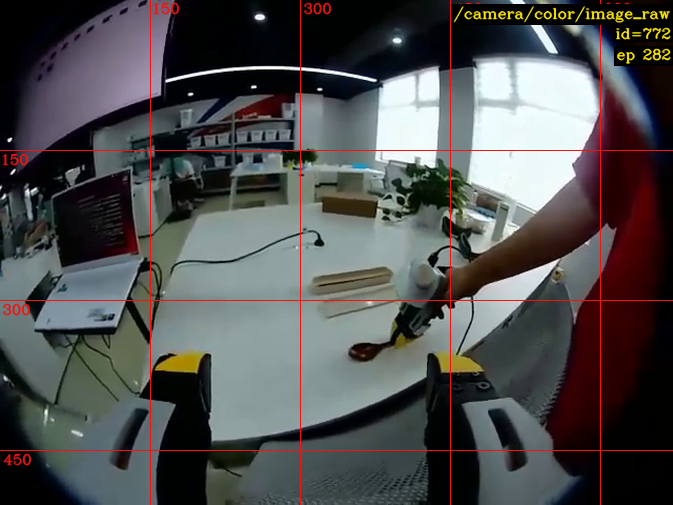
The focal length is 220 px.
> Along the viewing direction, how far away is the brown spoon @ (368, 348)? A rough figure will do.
0.40 m.
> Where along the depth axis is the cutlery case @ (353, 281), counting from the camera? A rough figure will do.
0.60 m.
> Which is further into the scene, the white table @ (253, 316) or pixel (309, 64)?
Pixel (309, 64).
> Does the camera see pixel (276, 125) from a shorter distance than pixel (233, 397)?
Nope.
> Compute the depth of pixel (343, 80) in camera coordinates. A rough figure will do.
4.61 m.
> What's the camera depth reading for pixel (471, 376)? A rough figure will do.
0.08 m.
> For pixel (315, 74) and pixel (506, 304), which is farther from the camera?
Pixel (315, 74).
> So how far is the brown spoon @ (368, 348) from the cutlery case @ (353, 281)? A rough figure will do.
0.23 m.
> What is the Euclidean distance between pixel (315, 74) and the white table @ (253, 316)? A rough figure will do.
6.12 m.
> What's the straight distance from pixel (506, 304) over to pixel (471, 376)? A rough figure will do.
0.68 m.
